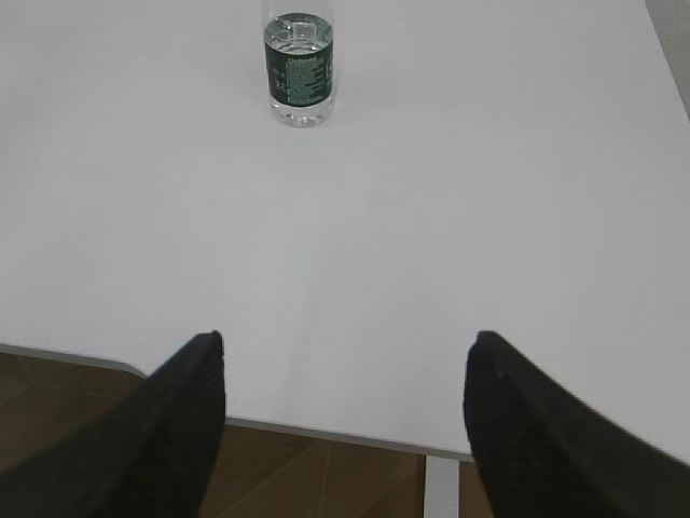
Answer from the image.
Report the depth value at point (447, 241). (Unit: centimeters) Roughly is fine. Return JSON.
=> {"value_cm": 42}
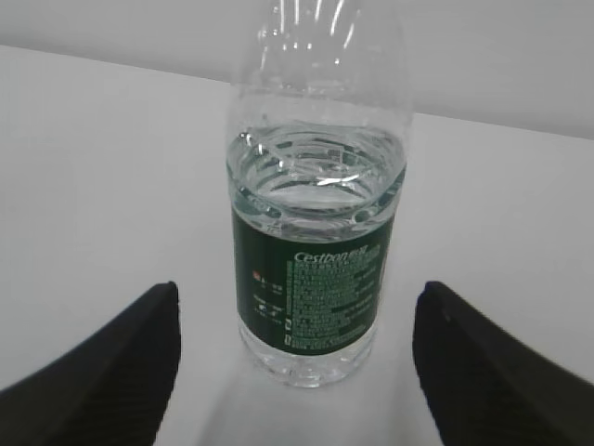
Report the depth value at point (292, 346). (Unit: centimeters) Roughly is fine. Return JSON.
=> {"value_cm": 17}
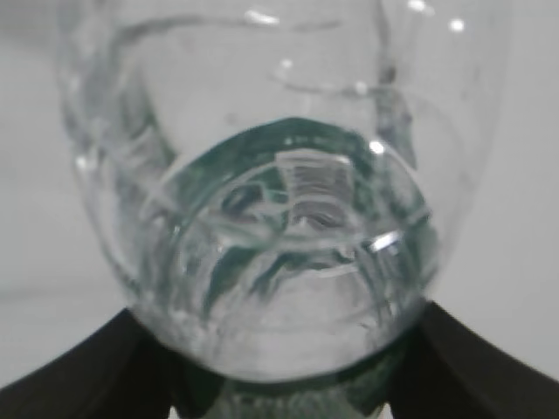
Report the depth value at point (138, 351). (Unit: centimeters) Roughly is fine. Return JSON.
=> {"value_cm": 8}
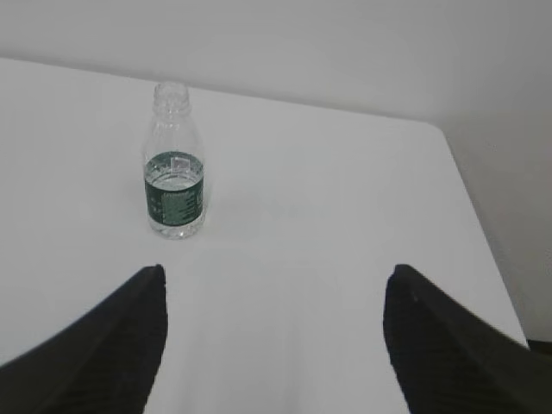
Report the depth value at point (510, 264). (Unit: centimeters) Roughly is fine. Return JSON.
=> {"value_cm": 102}
